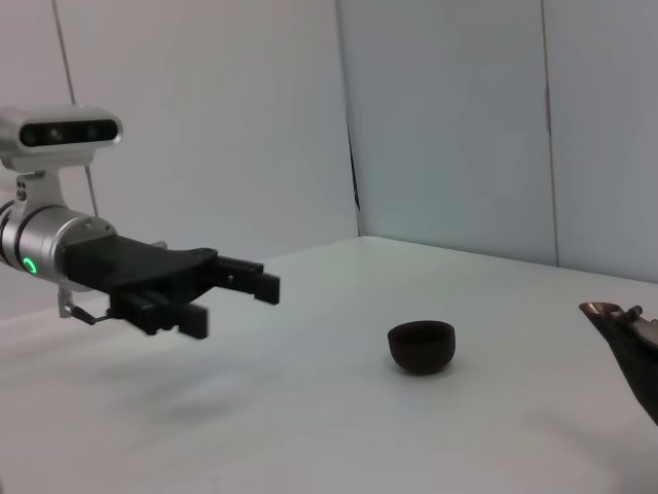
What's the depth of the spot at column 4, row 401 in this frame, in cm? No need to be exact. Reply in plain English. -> Close to 57 centimetres.
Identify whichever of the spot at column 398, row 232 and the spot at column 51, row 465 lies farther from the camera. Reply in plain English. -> That would be the spot at column 398, row 232.
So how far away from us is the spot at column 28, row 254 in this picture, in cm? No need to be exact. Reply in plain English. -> Around 49 centimetres.
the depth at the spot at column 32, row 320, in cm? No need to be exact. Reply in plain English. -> Its depth is about 83 centimetres.
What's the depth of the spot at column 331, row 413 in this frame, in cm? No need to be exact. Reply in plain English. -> About 47 centimetres from the camera.
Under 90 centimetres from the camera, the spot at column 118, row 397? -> yes
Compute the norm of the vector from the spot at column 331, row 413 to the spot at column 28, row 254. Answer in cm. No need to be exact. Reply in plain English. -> My estimate is 26 centimetres.
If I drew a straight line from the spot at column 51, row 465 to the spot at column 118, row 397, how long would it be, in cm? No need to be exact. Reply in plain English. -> I'd say 11 centimetres.
